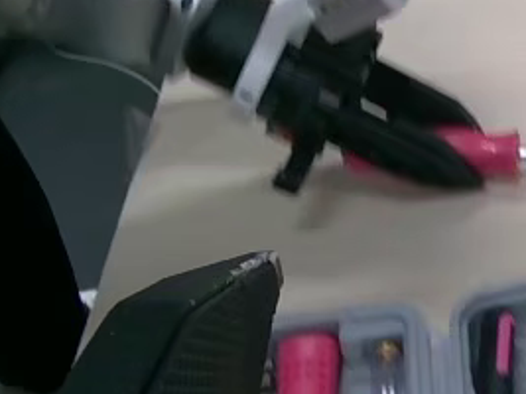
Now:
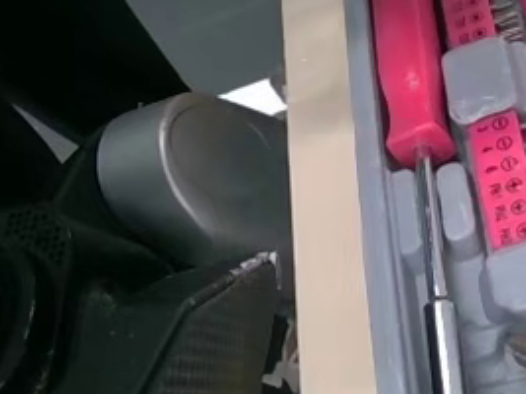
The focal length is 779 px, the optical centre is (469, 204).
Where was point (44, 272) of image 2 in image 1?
out of view
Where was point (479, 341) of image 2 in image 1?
out of view
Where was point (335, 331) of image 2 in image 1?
out of view
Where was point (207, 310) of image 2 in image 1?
on the gripper
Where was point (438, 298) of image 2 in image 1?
out of view
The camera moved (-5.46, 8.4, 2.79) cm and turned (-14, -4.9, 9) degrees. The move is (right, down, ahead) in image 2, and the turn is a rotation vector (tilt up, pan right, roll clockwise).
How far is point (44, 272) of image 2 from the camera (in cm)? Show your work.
Same point in image 1: out of view, so can't triangulate
Depth ≈ 29.3 cm
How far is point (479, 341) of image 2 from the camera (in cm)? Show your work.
Same point in image 1: out of view, so can't triangulate
Depth ≈ 20.8 cm
